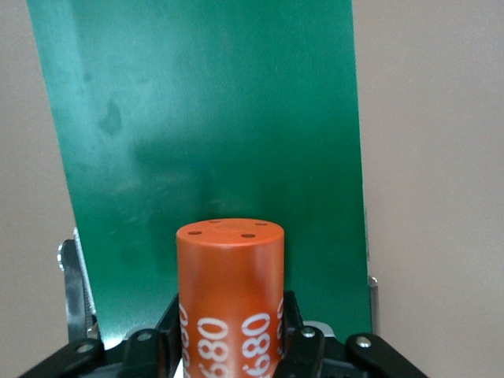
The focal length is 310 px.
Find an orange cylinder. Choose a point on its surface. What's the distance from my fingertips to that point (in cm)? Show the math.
Where the fingertips would meet: at (235, 307), depth ≈ 16.4 cm
Orange cylinder: at (230, 257), depth ≈ 10.4 cm
Ahead = object depth - fingertip depth = 10.4 - 16.4 = -6.0 cm
Right of the fingertips ≈ 0.2 cm
Down from the fingertips ≈ -4.0 cm
Total distance = √(ahead² + right² + down²) = √((-6.0)² + 0.2² + (-4.0)²) = 7.2 cm
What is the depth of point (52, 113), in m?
0.139
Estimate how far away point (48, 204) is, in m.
0.210
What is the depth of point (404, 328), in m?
0.262
